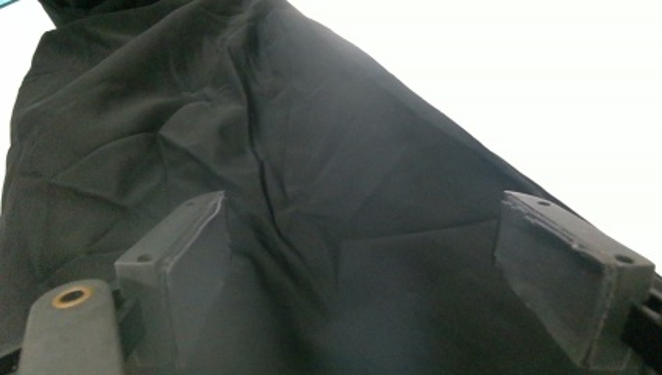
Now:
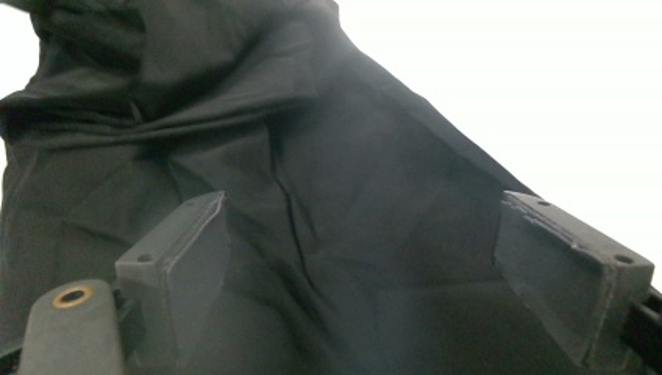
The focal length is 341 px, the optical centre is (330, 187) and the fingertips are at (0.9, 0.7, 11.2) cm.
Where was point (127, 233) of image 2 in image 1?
[116, 196]
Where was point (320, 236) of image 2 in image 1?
[290, 195]
